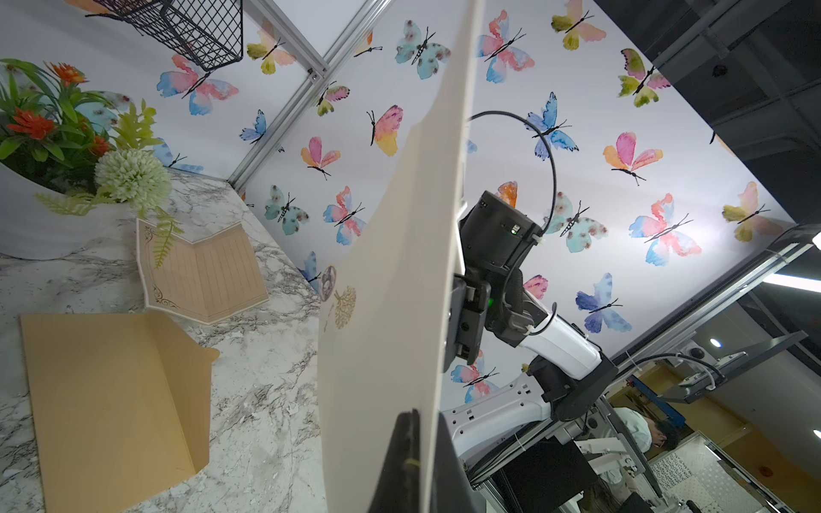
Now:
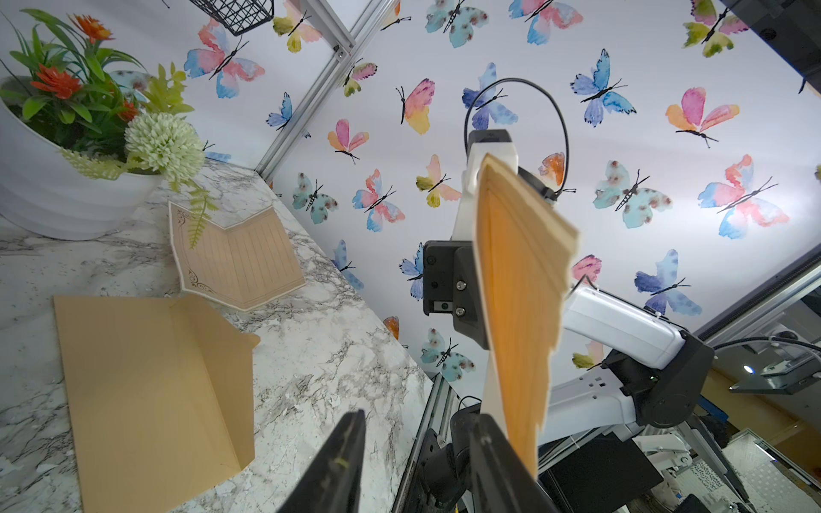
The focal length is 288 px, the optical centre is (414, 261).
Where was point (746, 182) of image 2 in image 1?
[668, 217]
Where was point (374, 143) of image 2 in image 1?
[345, 161]
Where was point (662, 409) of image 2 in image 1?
[570, 413]
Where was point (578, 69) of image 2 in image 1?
[530, 108]
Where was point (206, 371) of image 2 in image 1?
[166, 383]
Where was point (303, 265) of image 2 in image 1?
[271, 277]
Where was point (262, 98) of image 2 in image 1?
[236, 115]
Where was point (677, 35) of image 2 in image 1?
[613, 85]
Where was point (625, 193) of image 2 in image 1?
[568, 221]
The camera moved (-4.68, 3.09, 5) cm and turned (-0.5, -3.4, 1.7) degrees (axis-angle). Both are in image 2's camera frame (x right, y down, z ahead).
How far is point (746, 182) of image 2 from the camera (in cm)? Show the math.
In image 1: (668, 217)
Lens distortion: small
Corrected for the turn = (668, 217) rotated by (0.5, 3.4, -1.7) degrees = (699, 204)
Disparity in x = 699 - 746 = -47 px
Pixels from centre = 699 - 414 = 285 px
Depth = (focal length × move right - pixels from centre × move ahead) / disparity = (288 × (-4.68) - 285 × 5) / (-47) = (-1347.84 - 1425) / (-47) = -2772.84 / (-47) = 59.0 cm
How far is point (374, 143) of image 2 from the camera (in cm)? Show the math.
In image 1: (345, 161)
Lens distortion: small
Corrected for the turn = (345, 161) rotated by (0.5, 3.4, -1.7) degrees = (360, 161)
Disparity in y = 161 - 143 = 18 px
Pixels from centre = 161 - 261 = -100 px
Depth = (focal length × move down - pixels from centre × move ahead) / disparity = (288 × 3.09 - (-100) × 5) / 18 = (889.92 - (-500)) / 18 = 1389.92 / 18 = 77.2 cm
